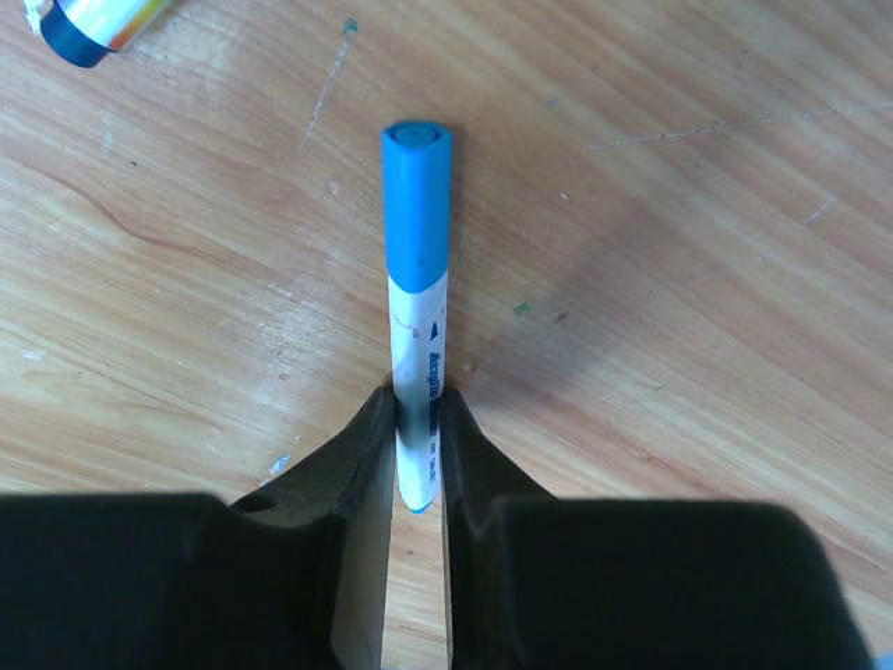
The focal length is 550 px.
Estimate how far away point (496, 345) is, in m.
0.134
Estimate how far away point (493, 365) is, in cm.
13.9
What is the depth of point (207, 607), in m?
0.036
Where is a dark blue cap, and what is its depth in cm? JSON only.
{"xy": [66, 41], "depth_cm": 8.2}
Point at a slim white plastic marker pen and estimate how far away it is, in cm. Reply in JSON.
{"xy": [416, 147], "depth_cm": 9.0}
